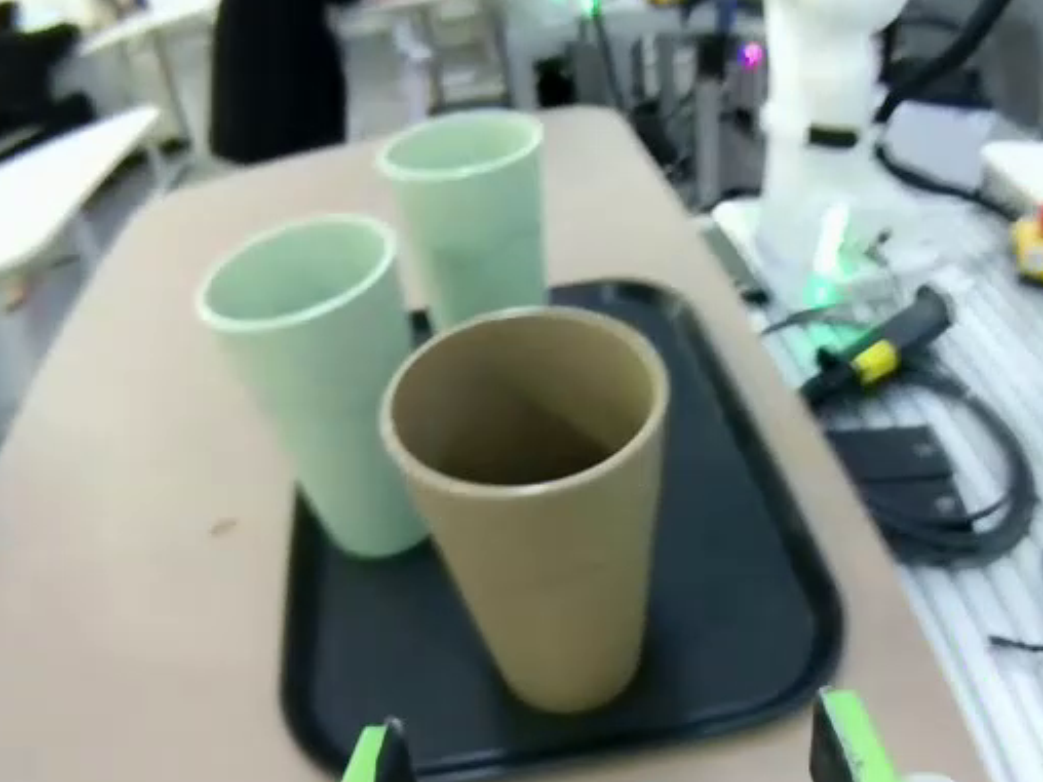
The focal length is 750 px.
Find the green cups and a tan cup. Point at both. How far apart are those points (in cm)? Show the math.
Green cups: at (317, 380), depth ≈ 28.4 cm
Tan cup: at (534, 501), depth ≈ 19.7 cm
Offset across the image ≈ 10.0 cm
Depth offset = 28.4 − 19.7 = 8.7 cm
Total distance = √(offset across the image² + depth offset²) = √(10.0² + 8.7²) = 13.3 cm
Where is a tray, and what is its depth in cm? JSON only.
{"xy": [738, 577], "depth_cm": 35.8}
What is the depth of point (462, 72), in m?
3.33
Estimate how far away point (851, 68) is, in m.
0.63
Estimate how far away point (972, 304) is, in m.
0.75
